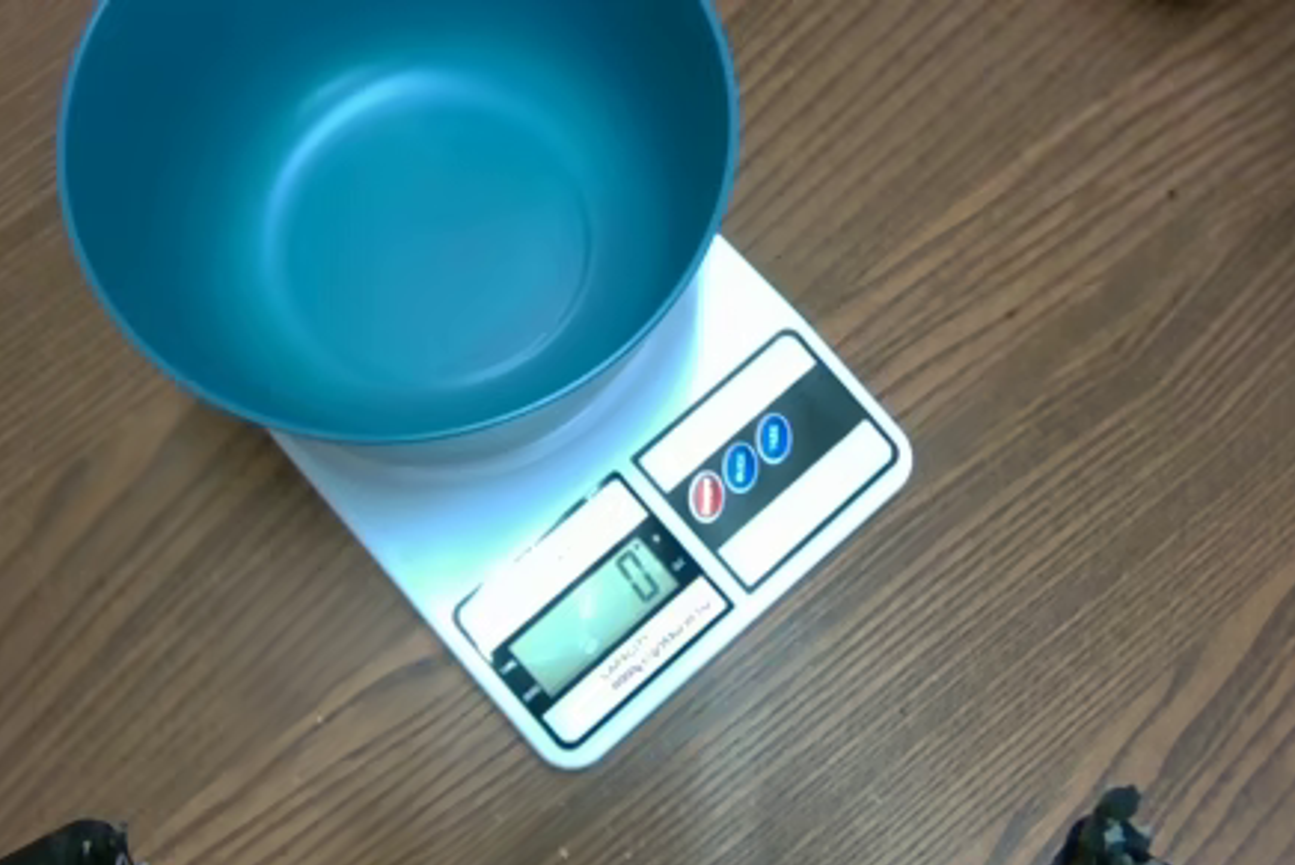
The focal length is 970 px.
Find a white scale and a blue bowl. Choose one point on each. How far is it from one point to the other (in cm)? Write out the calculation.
White scale: pixel (586, 548), depth ≈ 29.7 cm
Blue bowl: pixel (396, 188), depth ≈ 30.0 cm
Difference in the image plane ≈ 12.7 cm
Depth difference = 30.0 - 29.7 = 0.3 cm
Distance = √(difference in the image plane² + depth difference²) = √(12.7² + 0.3²) = 12.7 cm
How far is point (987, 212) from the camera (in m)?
0.34
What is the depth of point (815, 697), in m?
0.31
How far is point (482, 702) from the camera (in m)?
0.31
